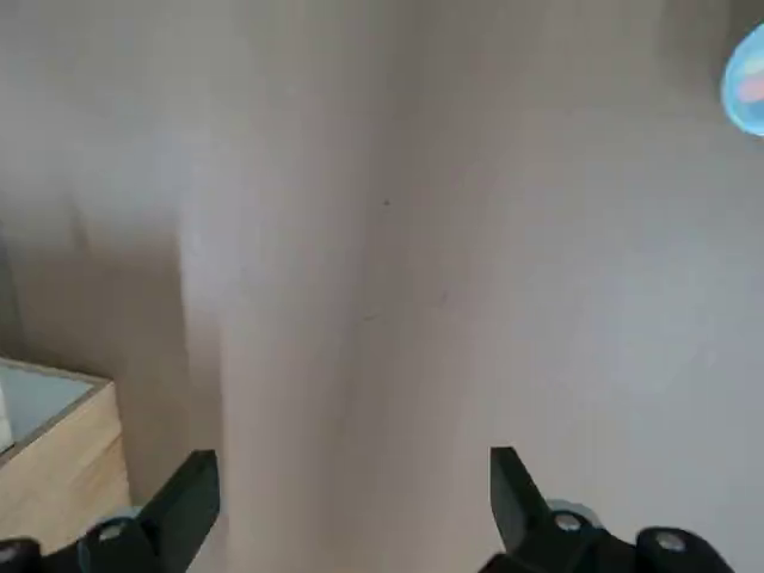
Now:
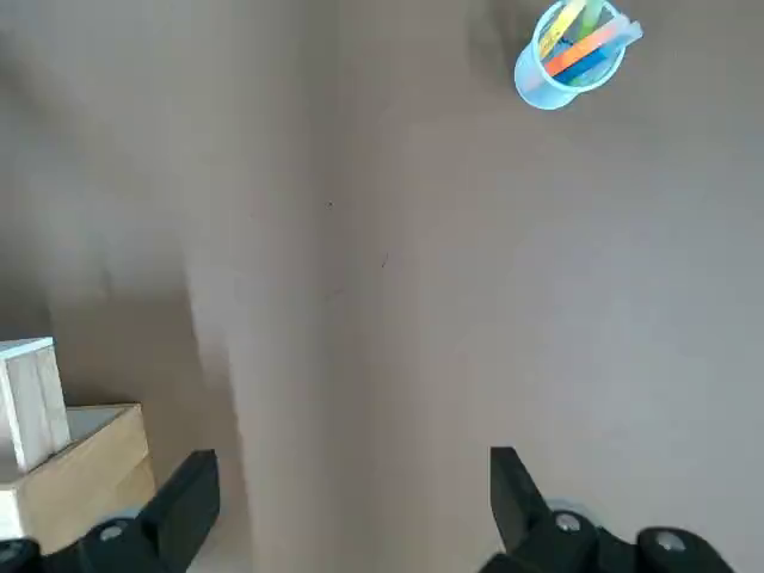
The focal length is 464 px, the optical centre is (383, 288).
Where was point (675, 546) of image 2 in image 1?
on the gripper
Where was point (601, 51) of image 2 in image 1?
out of view
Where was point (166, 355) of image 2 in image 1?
[148, 333]
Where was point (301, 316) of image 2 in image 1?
[319, 328]
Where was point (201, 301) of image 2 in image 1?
[195, 281]
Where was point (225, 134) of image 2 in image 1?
[248, 59]
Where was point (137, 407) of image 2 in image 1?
[111, 385]
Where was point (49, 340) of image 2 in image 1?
out of view
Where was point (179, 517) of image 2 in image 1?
on the gripper
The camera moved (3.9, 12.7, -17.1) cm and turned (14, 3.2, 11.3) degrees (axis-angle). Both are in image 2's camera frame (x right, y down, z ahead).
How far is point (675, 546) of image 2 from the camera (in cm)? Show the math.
Match in image 1: it moves with the camera, so can't triangulate
Depth by eye ≈ 8.7 cm
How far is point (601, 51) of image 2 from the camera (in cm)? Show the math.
Match in image 1: out of view, so can't triangulate
Depth by eye ≈ 45.6 cm
